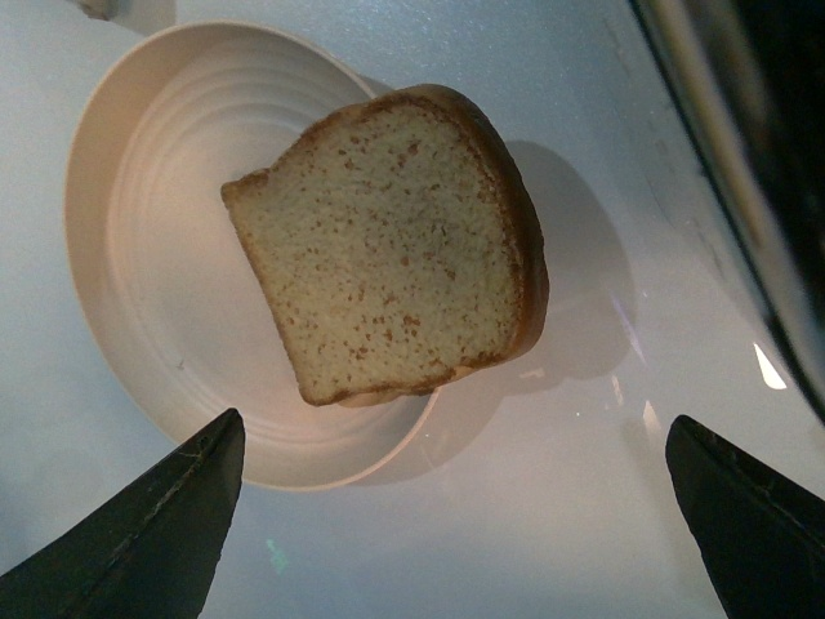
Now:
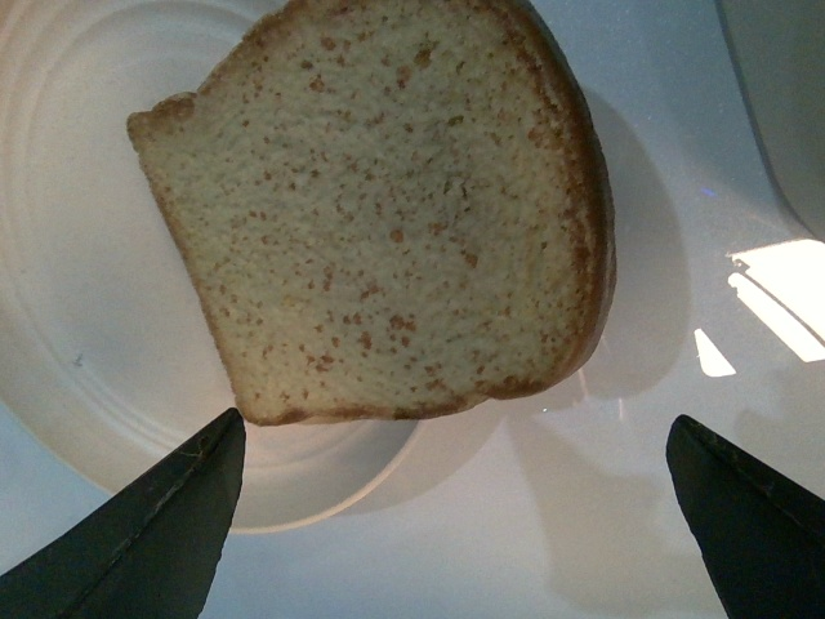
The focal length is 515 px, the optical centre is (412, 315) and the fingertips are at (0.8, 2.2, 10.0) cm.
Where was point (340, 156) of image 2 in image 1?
[366, 210]
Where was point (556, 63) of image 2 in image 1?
[492, 151]
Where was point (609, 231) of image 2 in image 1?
[536, 252]
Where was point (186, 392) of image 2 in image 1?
[261, 385]
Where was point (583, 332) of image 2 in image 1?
[522, 318]
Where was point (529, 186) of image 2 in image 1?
[481, 226]
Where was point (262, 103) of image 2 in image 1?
[313, 176]
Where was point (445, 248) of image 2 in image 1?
[435, 268]
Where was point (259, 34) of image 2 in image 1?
[311, 133]
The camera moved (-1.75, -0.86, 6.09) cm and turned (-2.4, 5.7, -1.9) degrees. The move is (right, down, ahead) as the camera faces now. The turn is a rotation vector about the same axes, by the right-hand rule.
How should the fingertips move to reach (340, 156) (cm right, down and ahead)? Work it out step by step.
Same point in image 1: (366, 210)
Lens distortion: small
With the camera's turn undone = (366, 210) rotated by (2.4, -5.7, 1.9) degrees = (317, 183)
Shift in y = 183 - 156 = 27 px
Pixels from centre = 183 - 315 = -132 px
Depth = (focal length · move down - pixels from centre · move ahead) / shift = (515 · (-0.86) - (-132) · 6.09) / 27 = (-442.9 - (-803.88)) / 27 = 360.98 / 27 = 13.4 cm
Right of the camera = (x - centre x) · depth / focal length = (340 - 412) · 13.4 / 515 = -1.9 cm
Down from the camera = (y - centre y) · depth / focal length = (156 - 315) · 13.4 / 515 = -4.1 cm
From the fingertips = (right, down, depth) - fingertips = (-1.9, -4.1, 13.4) - (0.8, 2.2, 10.0) = (-2.7, -6.3, 3.4) cm
Between the fingers? no
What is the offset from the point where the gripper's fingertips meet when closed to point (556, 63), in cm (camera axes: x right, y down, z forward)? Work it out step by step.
Same point in image 1: (492, 151)
Lens distortion: small
With the camera's turn undone = (492, 151) rotated by (2.4, -5.7, 1.9) degrees = (447, 131)
Shift in x = 447 - 556 = -109 px
Pixels from centre = 447 - 412 = 35 px
Depth = (focal length · move right - pixels from centre · move ahead) / shift = (515 · (-1.75) - 35 · 6.09) / (-109) = (-901.25 - 213.15) / (-109) = -1114.4 / (-109) = 10.2 cm
Right of the camera = (x - centre x) · depth / focal length = (556 - 412) · 10.2 / 515 = 2.9 cm
Down from the camera = (y - centre y) · depth / focal length = (63 - 315) · 10.2 / 515 = -5.0 cm
From the fingertips = (right, down, depth) - fingertips = (2.9, -5.0, 10.2) - (0.8, 2.2, 10.0) = (2.1, -7.2, 0.2) cm
Between the fingers? no
